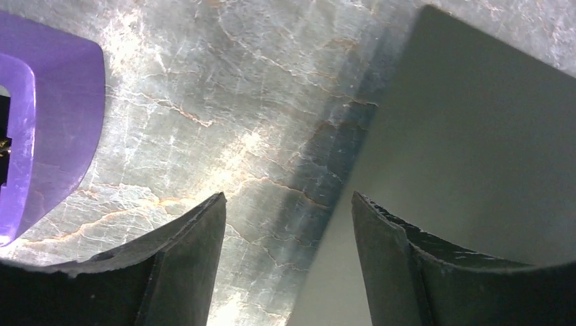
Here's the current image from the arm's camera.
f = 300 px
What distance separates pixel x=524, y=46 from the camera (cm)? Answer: 26.1 cm
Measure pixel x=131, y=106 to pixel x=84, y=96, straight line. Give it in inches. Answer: 1.2 in
